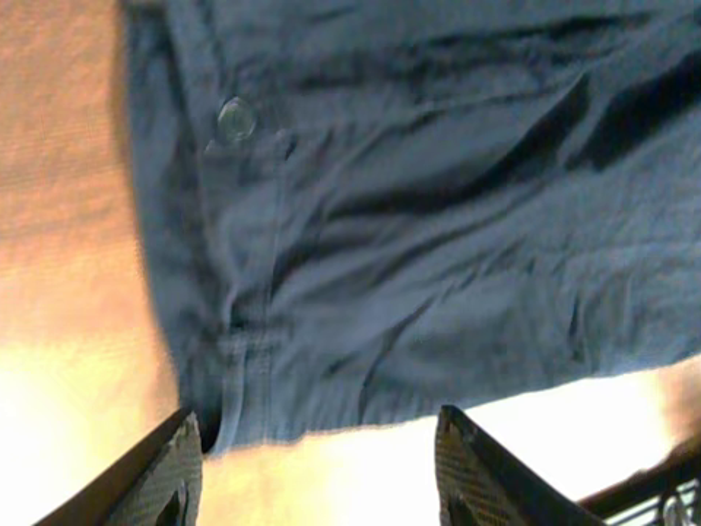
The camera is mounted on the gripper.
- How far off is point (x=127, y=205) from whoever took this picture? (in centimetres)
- Approx. 22.7 centimetres
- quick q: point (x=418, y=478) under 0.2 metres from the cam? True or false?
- False
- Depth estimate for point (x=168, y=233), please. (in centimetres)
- Approx. 23.8 centimetres
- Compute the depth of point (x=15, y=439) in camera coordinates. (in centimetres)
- Approx. 23.5 centimetres
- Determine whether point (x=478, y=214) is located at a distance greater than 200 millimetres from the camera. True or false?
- True
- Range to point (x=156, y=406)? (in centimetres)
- Approx. 25.9 centimetres
